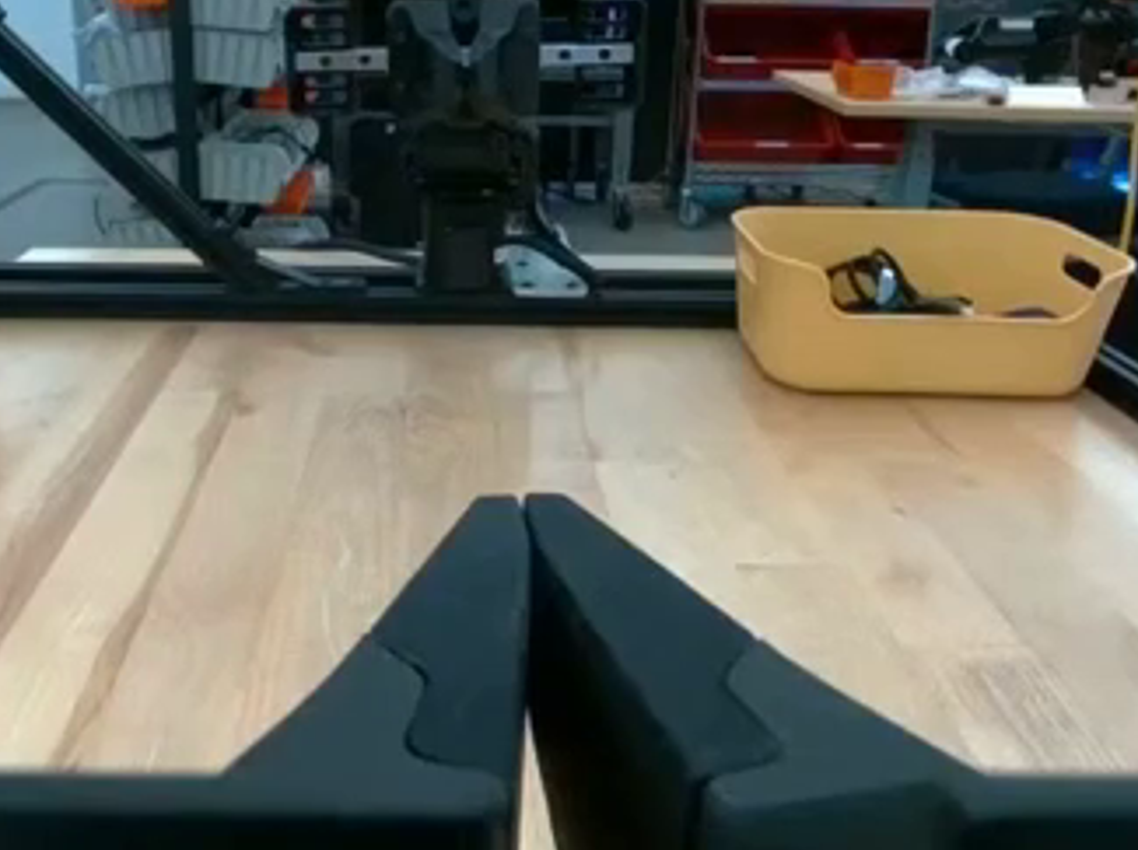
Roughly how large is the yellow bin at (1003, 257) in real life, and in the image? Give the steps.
Physical span ~ 19.5 cm
Edge pixels: (742, 298), (1116, 306)
Span in pixels = sqrt((1116 - 742)**2 + (306 - 298)**2) = 374 px
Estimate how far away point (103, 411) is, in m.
0.612
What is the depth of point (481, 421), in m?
0.598
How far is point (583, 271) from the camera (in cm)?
77.2
